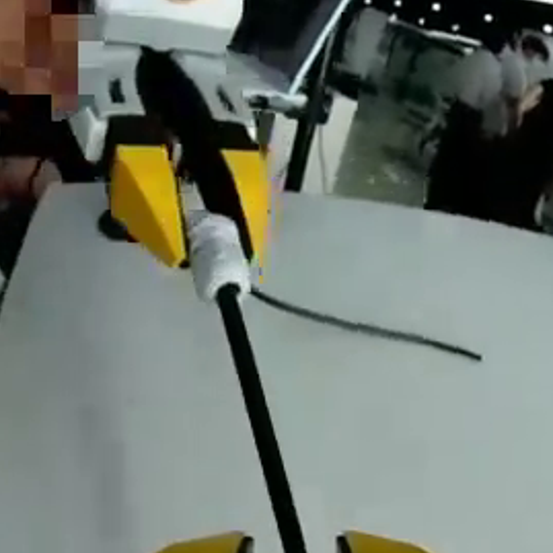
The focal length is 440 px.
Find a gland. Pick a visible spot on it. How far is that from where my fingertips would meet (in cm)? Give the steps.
Where the fingertips would meet: at (291, 526), depth ~ 12.5 cm
Gland: at (214, 251), depth ~ 14.3 cm
Ahead = object depth - fingertip depth = 14.3 - 12.5 = 1.8 cm
Right of the fingertips ~ -2.5 cm
Down from the fingertips ~ -8.7 cm
Distance = sqrt(ahead**2 + right**2 + down**2) = sqrt(1.8**2 + (-2.5)**2 + (-8.7)**2) = 9.2 cm
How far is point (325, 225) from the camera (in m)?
0.598
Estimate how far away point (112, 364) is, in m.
0.314
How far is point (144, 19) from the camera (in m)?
0.169
